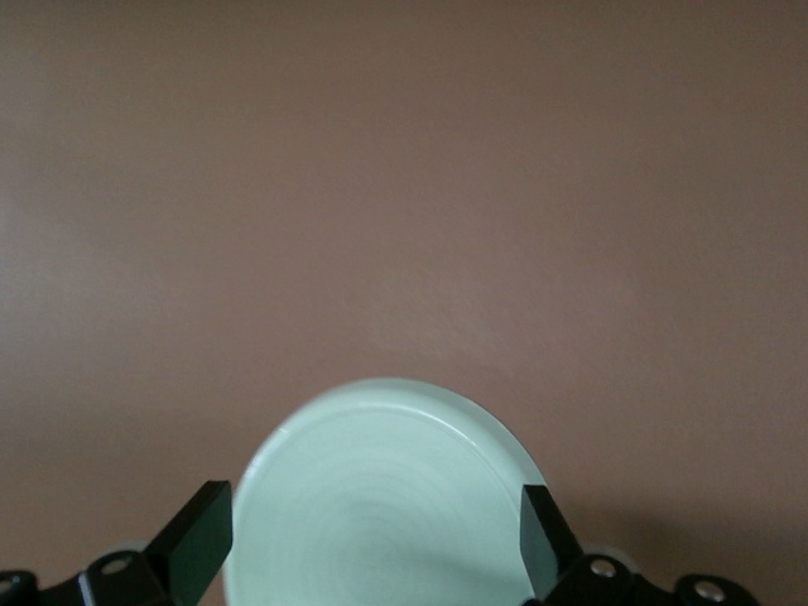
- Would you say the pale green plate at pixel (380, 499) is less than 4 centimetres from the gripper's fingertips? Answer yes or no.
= no
